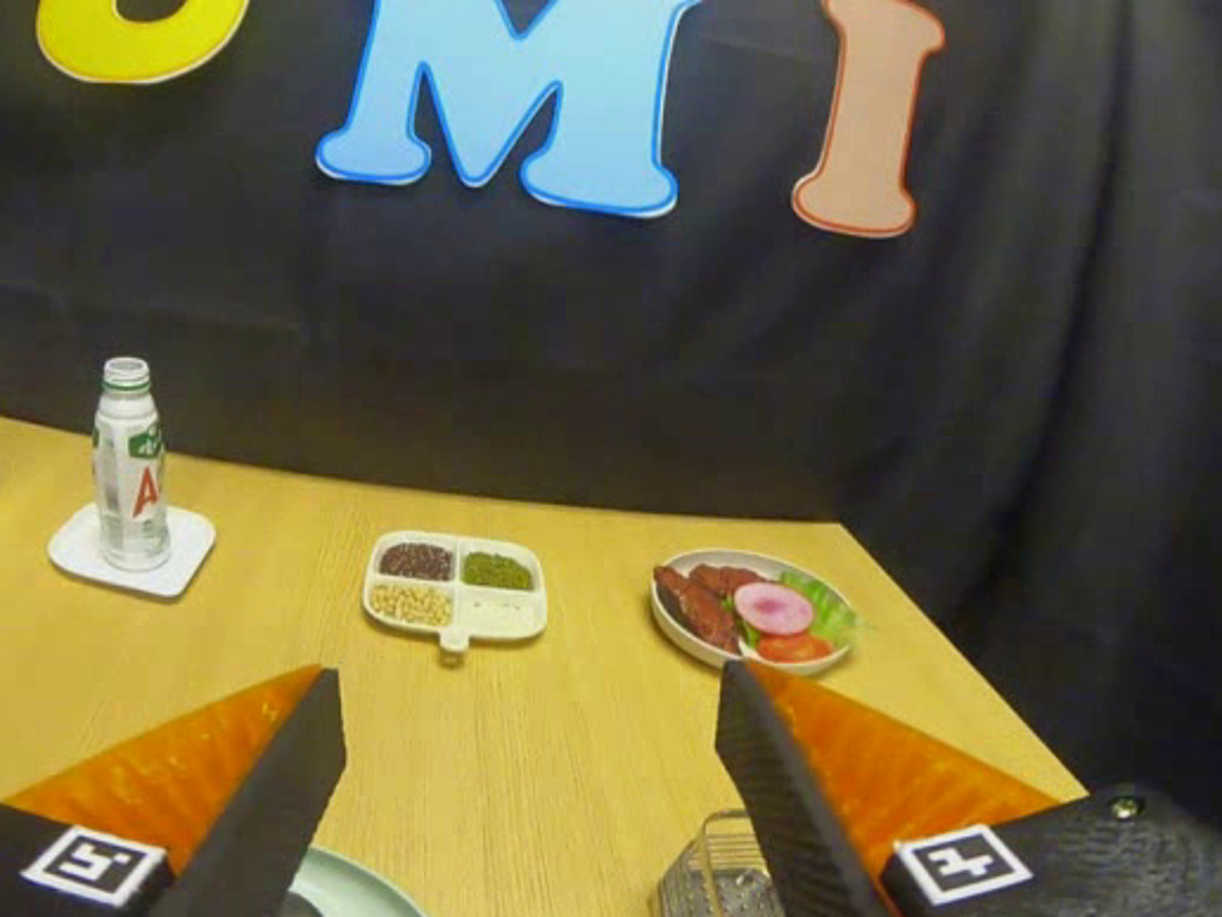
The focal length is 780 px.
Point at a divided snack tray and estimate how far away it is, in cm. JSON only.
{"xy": [458, 588], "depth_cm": 64.5}
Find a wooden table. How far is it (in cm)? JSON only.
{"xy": [529, 768], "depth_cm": 45.1}
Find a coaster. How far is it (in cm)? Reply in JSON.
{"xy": [176, 560], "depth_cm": 60.5}
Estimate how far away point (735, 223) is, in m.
0.740
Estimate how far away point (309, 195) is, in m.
0.714
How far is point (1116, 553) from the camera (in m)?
0.664
